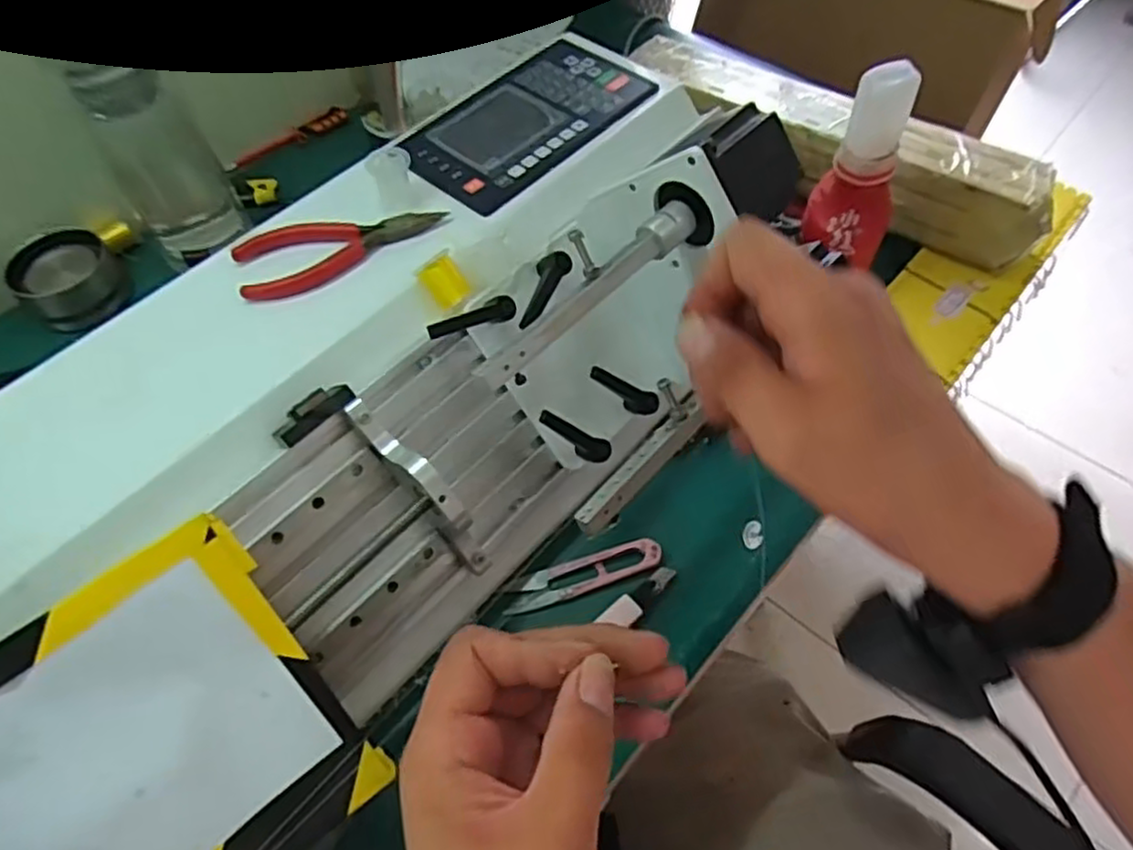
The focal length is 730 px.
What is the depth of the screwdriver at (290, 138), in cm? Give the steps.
Edges: (231, 171), (345, 108)
Actual size parallel to the image plane ≈ 12.5 cm
Apparent size = √((345 − 231)² + (171 − 108)²) = 130 px
Distance from the camera = focal length × actual size / apparent size = 730 × 12.5 / 130 = 70.2 cm
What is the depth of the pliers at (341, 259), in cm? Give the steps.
Edges: (236, 262), (448, 213)
Actual size parallel to the image plane ≈ 12.7 cm
Apparent size = √((448 − 236)² + (262 − 213)²) = 218 px
Distance from the camera = focal length × actual size / apparent size = 730 × 12.7 / 218 = 42.5 cm
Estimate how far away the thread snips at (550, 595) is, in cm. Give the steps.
Edges: (502, 612), (662, 558)
Actual size parallel to the image plane ≈ 10.4 cm
Apparent size = √((662 − 502)² + (612 − 558)²) = 169 px
Distance from the camera = focal length × actual size / apparent size = 730 × 10.4 / 169 = 44.9 cm
